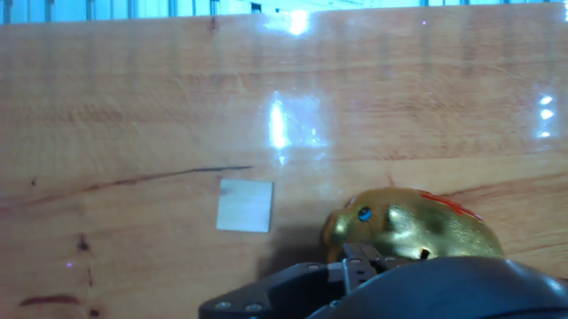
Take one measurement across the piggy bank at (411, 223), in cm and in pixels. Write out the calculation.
Real size ~ 13.6 cm
Opposite edges: (324, 226), (483, 221)
Size in the image = sqrt((483 - 324)**2 + (226 - 221)**2) = 159 px
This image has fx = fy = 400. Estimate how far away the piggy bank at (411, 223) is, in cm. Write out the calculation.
Distance from the camera = focal length * real size / size in the image = 400 * 13.6 / 159 = 34.2 cm
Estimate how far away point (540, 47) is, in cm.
44.0
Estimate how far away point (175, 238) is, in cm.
43.1
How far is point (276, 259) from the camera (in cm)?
43.2
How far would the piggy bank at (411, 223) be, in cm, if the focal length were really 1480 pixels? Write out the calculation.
Distance from the camera = focal length * real size / size in the image = 1480 * 13.6 / 159 = 126.6 cm
